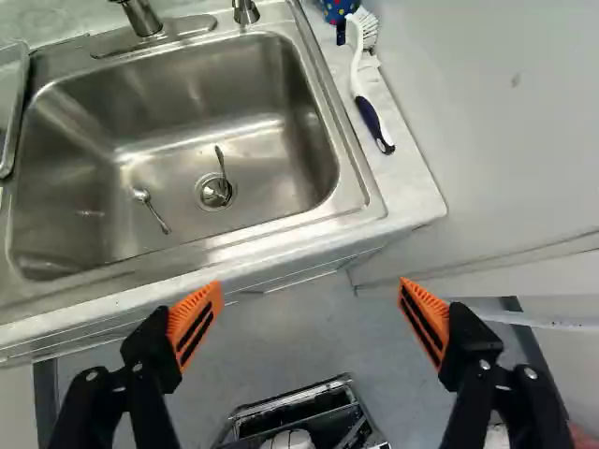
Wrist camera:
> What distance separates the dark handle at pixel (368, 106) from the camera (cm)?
roughly 37.1 centimetres
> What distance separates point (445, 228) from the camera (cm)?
roughly 36.4 centimetres
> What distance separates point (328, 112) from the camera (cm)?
roughly 39.7 centimetres
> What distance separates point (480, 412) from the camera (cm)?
roughly 8.4 centimetres
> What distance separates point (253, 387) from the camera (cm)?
roughly 90.4 centimetres
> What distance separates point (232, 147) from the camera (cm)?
roughly 60.5 centimetres
